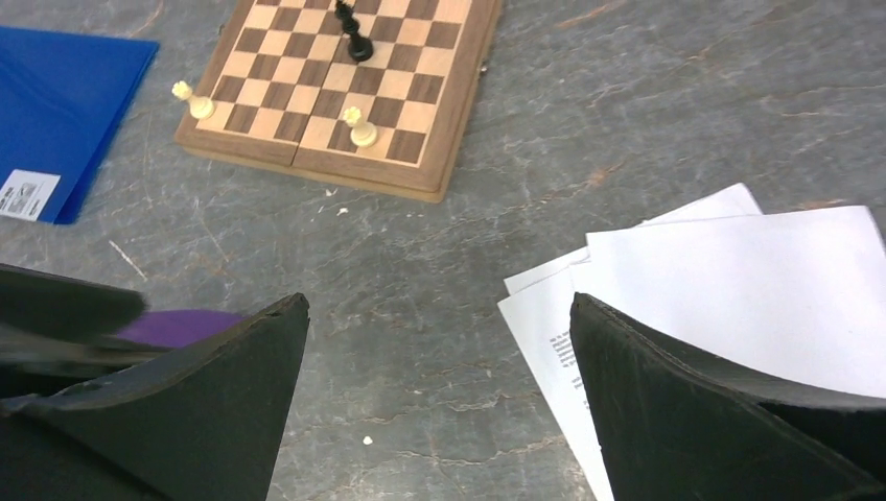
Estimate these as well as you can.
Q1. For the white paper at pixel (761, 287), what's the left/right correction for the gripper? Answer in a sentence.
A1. The side offset from the fingertips to the white paper at pixel (761, 287) works out to 10 inches to the right.

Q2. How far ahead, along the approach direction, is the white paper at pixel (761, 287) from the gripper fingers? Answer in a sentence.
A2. In the gripper's forward direction, the gap from the tips to the white paper at pixel (761, 287) measures 4 inches.

